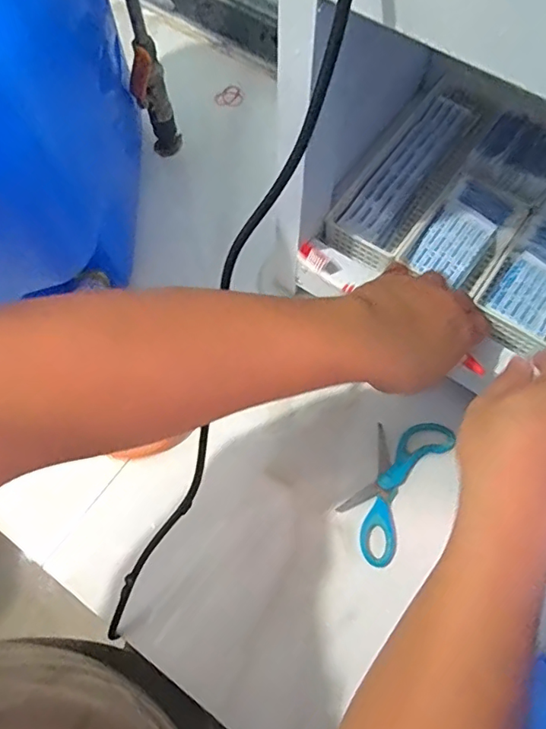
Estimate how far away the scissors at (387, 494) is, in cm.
48.6
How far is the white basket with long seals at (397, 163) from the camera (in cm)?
52.1
